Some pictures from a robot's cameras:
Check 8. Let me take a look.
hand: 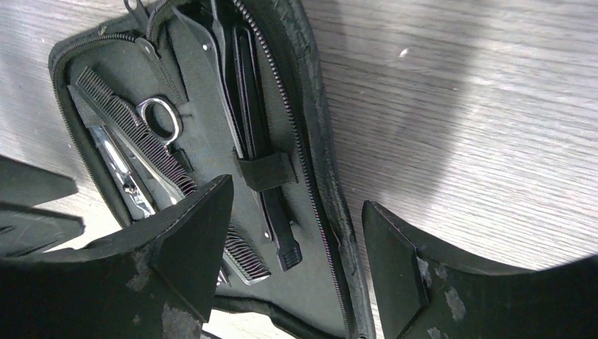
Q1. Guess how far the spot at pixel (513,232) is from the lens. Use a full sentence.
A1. The distance from the camera to the spot at pixel (513,232) comes out to 5.8 inches.

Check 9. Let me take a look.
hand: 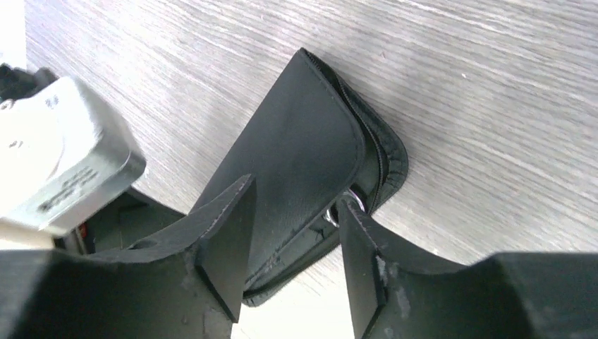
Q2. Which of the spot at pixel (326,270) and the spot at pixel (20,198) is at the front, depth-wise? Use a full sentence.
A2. Of the spot at pixel (20,198) and the spot at pixel (326,270), the one nearer the lens is the spot at pixel (20,198).

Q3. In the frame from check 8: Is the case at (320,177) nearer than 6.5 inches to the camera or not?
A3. Yep

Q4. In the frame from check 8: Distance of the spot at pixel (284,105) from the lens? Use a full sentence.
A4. The camera is separated from the spot at pixel (284,105) by 4.8 inches.

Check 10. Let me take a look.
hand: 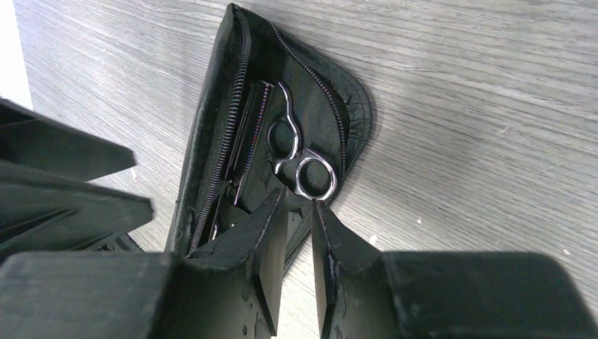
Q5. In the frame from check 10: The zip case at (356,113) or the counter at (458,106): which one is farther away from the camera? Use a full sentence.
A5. Of the two, the zip case at (356,113) and the counter at (458,106), the farther is the zip case.

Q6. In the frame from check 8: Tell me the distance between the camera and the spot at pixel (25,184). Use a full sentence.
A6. The picture puts the spot at pixel (25,184) at a depth of 8.8 inches.

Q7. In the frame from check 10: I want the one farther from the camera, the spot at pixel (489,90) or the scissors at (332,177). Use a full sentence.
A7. Of the spot at pixel (489,90) and the scissors at (332,177), the more distant from the viewpoint is the scissors at (332,177).

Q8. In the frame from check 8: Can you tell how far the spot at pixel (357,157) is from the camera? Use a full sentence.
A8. The distance from the camera to the spot at pixel (357,157) comes out to 6.2 inches.

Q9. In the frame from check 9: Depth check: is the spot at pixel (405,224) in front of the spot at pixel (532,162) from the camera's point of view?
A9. Nope

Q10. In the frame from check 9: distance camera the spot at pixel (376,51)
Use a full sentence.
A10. The distance between the lens and the spot at pixel (376,51) is 7.0 inches.

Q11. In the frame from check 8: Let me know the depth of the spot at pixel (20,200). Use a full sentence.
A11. The distance between the lens and the spot at pixel (20,200) is 8.9 inches.

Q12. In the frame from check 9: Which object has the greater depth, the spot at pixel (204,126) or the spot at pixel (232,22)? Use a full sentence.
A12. Comparing the spot at pixel (204,126) with the spot at pixel (232,22), the object at greater depth is the spot at pixel (204,126).

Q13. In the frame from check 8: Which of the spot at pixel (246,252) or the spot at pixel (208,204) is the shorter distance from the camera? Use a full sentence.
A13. Between the spot at pixel (208,204) and the spot at pixel (246,252), the nearer to the camera turns out to be the spot at pixel (208,204).

